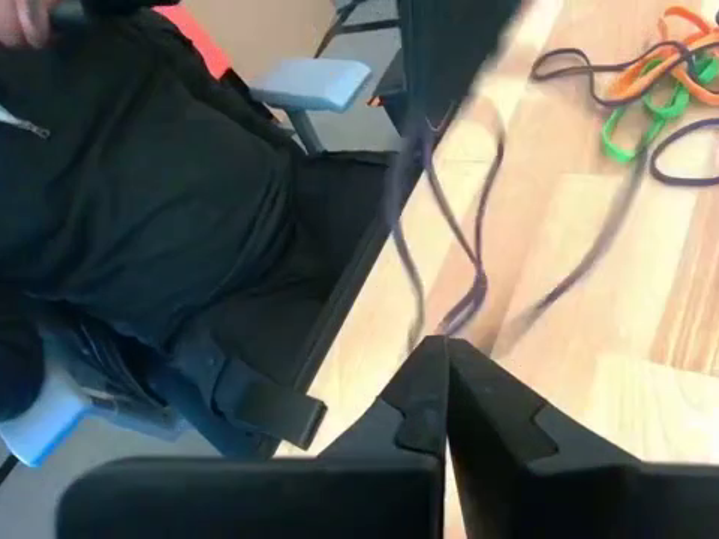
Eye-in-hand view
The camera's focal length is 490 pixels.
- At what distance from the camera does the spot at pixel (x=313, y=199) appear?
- 77.2 cm
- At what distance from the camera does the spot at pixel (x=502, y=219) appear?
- 27.0 cm
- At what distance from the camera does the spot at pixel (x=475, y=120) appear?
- 32.6 cm
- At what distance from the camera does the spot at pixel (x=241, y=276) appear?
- 71.5 cm
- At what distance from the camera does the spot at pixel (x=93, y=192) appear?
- 59.3 cm
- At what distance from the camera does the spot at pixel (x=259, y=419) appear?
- 27.1 cm
